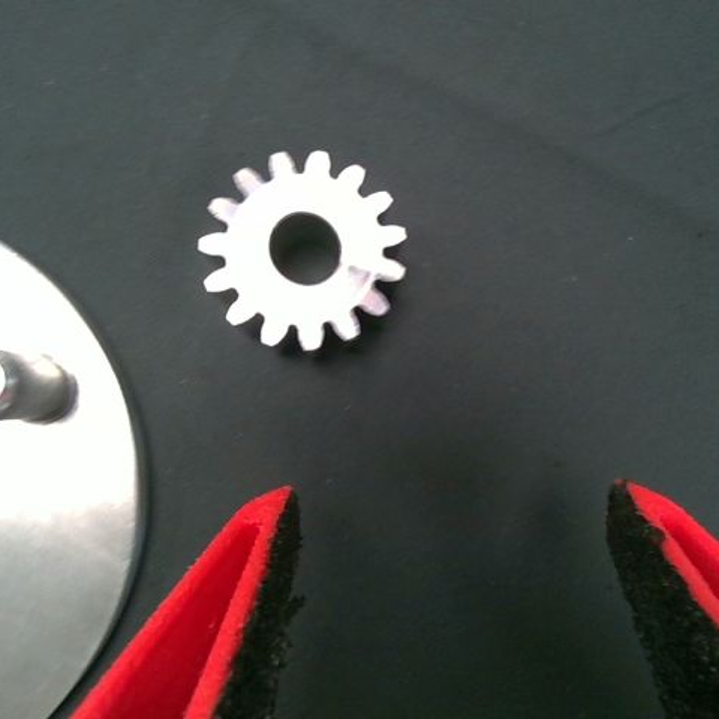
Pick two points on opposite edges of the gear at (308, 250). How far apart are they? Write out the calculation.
Actual size ≈ 3.7 cm
Edge pixels: (199, 250), (382, 250)
Size in the image = 382 − 199 = 183 px
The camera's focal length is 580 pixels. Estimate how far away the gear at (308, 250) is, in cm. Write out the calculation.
Distance = focal length × actual size ÷ size in the image = 580 × 3.7 ÷ 183 = 11.7 cm
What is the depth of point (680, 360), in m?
0.153
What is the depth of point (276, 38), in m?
0.142
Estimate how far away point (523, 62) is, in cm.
15.1
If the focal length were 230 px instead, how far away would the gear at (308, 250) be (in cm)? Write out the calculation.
Distance = focal length × actual size ÷ size in the image = 230 × 3.7 ÷ 183 = 4.7 cm
